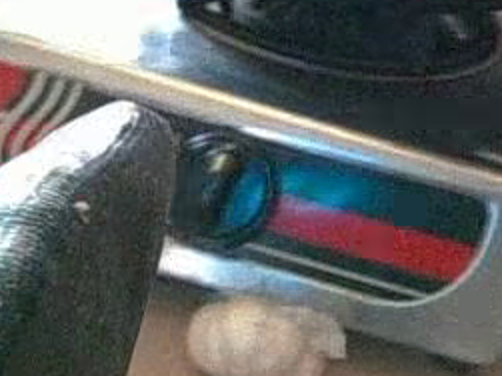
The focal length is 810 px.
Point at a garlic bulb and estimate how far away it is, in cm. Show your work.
Position in the image: (257, 347)
Edges: (188, 331), (324, 362)
Apparent size = sqrt((324 - 188)^2 + (362 - 331)^2) = 139 px
Real size ≈ 5.5 cm
Depth = focal length * real size / apparent size = 810 * 5.5 / 139 = 32.1 cm
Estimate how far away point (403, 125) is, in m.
0.346
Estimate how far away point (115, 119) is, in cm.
9.4
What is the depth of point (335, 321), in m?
0.324
